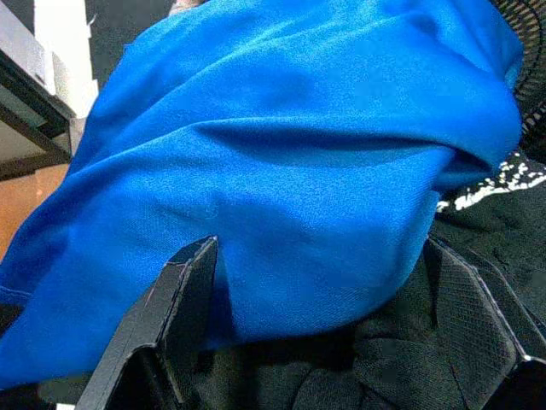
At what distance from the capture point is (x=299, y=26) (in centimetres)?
13.0

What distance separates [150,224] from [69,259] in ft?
0.126

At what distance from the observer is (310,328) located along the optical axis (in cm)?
10.3

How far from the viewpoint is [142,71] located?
15.3 centimetres

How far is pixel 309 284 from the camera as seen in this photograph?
10.0 cm

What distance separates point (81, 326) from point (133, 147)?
70mm

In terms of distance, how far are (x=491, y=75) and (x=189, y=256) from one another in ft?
0.345

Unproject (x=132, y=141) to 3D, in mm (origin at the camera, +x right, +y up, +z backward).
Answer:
(-57, 26, -138)

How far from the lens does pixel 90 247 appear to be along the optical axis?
0.411 ft

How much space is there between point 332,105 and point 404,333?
75 mm

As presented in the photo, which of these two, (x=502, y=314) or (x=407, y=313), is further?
(x=407, y=313)

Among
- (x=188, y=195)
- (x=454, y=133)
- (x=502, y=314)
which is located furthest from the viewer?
(x=188, y=195)

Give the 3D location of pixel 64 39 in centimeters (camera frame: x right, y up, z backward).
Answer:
(-66.8, 52.5, -108.9)

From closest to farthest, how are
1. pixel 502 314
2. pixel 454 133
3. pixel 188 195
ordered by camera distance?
1. pixel 502 314
2. pixel 454 133
3. pixel 188 195

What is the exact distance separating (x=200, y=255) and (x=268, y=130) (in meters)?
0.042

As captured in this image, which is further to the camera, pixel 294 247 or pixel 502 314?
pixel 294 247

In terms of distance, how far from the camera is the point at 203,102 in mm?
124

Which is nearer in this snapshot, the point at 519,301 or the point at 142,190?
the point at 519,301

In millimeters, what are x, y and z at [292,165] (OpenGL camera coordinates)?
(5, 12, -106)

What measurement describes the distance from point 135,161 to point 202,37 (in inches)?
2.46

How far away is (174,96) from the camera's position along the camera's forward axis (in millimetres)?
131

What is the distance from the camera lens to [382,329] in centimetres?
11.5

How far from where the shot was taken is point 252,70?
0.116 m
